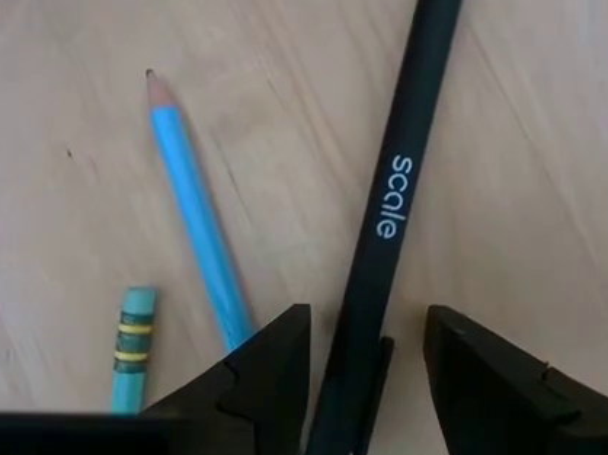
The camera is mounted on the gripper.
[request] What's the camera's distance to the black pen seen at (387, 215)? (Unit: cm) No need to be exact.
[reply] 10
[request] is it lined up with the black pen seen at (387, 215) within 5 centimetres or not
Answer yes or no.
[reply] Yes
